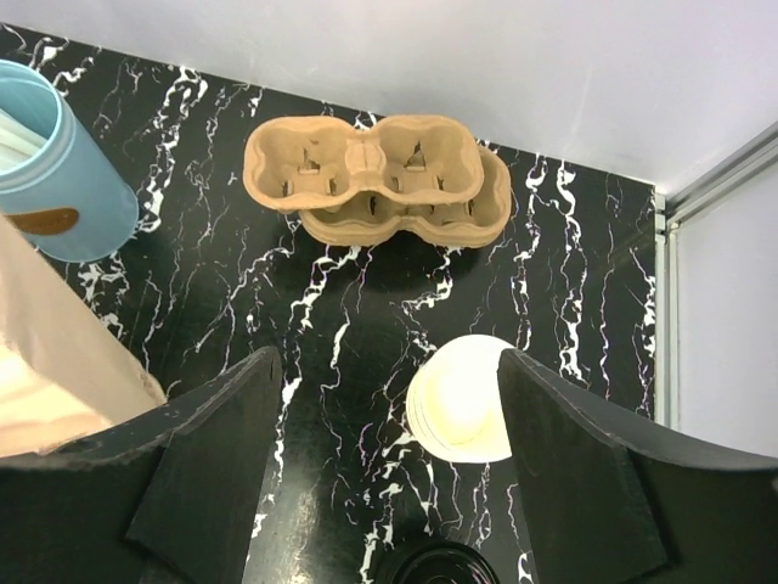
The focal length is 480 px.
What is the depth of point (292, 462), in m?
0.448
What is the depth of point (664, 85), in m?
0.466
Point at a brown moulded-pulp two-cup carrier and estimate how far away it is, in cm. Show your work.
Pixel: (415, 173)
Edge pixels: (243, 179), (509, 181)
Apparent span = sqrt((509 - 243)^2 + (181 - 179)^2) = 266 px
True span: about 26.5 cm
Depth = focal length * true span / apparent span = 480 * 26.5 / 266 = 47.8 cm
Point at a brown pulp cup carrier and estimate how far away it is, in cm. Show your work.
Pixel: (306, 163)
Edge pixels: (244, 166), (480, 157)
Apparent span = sqrt((480 - 244)^2 + (166 - 157)^2) = 236 px
True span: about 21.3 cm
Depth = focal length * true span / apparent span = 480 * 21.3 / 236 = 43.3 cm
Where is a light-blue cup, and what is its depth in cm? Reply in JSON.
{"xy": [68, 175], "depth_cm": 37.8}
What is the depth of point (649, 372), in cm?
52.5
